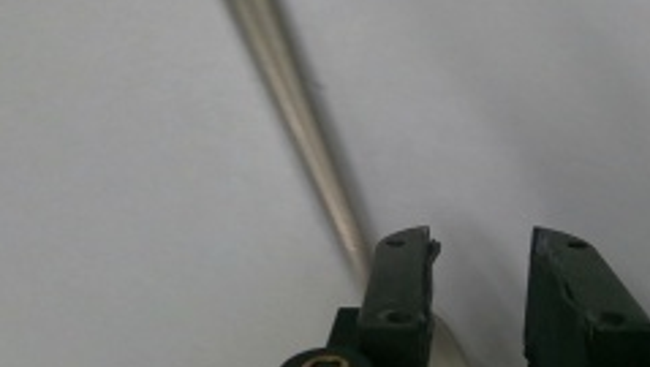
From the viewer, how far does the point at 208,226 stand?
0.137m

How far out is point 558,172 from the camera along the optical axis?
0.125 meters

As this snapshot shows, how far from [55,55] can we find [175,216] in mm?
49

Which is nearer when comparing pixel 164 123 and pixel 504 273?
pixel 504 273

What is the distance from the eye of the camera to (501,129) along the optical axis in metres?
0.129

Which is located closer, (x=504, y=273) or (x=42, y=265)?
(x=504, y=273)

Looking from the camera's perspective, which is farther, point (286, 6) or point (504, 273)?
point (286, 6)

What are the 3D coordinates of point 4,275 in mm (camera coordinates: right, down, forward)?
(-71, 21, 143)

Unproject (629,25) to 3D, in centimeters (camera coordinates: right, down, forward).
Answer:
(7.0, -3.7, 12.9)

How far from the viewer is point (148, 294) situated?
0.136 m

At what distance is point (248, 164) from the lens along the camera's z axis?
0.453 feet

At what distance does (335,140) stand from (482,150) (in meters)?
0.033

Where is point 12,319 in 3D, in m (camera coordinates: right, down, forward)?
(-0.068, 0.031, 0.141)

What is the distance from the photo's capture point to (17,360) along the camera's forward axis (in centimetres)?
13.8

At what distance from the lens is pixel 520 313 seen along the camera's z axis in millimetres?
107

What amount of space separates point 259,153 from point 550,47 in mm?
70

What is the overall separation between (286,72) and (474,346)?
75mm

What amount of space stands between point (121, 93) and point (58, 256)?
0.130 feet

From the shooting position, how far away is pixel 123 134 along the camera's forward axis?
0.145 m

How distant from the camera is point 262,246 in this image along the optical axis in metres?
0.134
